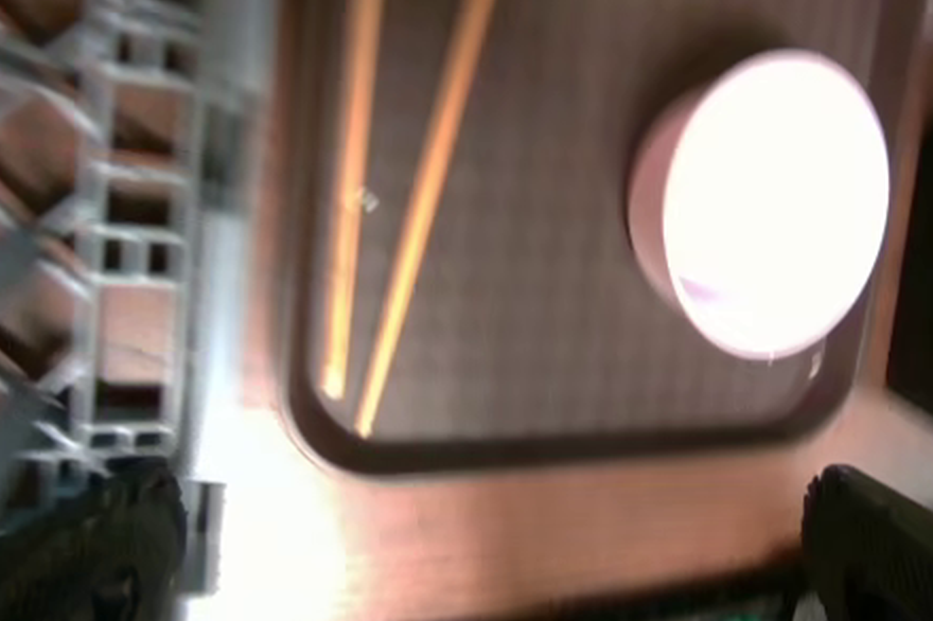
* **TCP advance needed to reach the wooden chopstick at pixel 423,219:** 18 cm
* **finger-to-white bowl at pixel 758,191 gap:** 28 cm
* **the wooden chopstick at pixel 423,219 left or right of hand:** left
